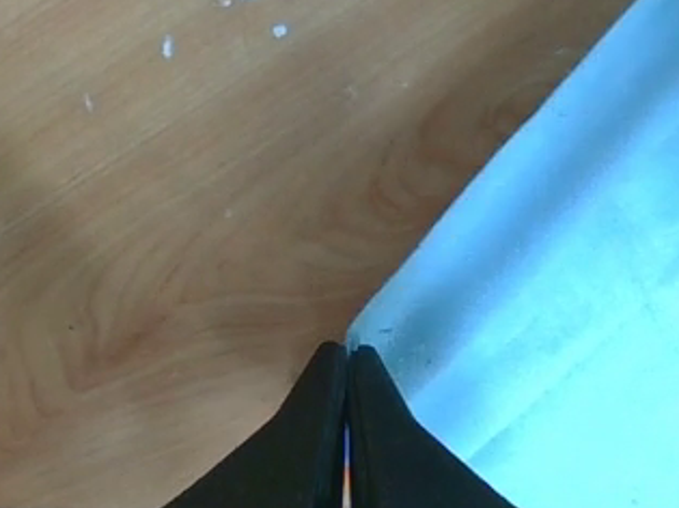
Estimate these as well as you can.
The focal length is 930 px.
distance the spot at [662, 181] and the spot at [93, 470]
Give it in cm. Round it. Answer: approximately 12 centimeters
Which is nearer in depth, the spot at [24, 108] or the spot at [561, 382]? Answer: the spot at [24, 108]
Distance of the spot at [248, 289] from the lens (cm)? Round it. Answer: approximately 16 centimeters
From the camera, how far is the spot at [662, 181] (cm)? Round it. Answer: approximately 18 centimeters
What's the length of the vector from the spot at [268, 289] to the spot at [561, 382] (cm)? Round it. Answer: approximately 7 centimeters
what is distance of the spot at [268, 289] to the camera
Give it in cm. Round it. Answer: approximately 16 centimeters
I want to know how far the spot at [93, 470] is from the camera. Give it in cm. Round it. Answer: approximately 16 centimeters
